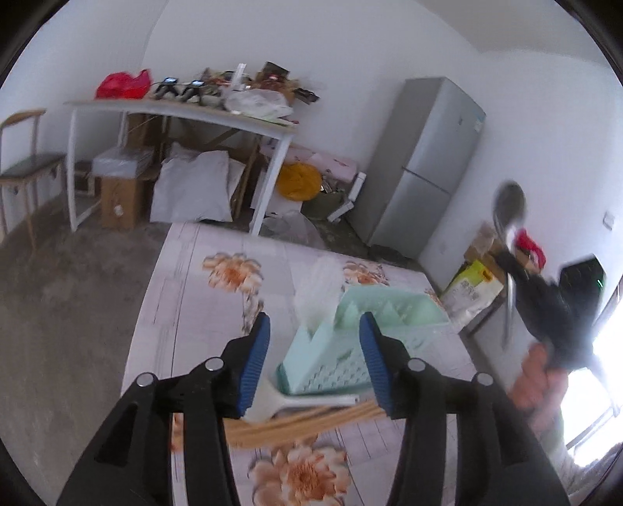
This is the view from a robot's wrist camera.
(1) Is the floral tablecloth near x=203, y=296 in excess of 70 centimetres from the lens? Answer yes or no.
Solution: no
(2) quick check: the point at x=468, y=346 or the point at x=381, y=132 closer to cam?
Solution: the point at x=468, y=346
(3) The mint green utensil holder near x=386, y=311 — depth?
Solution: 28.3 centimetres
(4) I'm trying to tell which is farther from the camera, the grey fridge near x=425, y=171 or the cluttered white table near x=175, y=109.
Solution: the grey fridge
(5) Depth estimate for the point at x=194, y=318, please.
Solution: 29.7 centimetres
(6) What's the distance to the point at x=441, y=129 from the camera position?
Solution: 141.6 centimetres
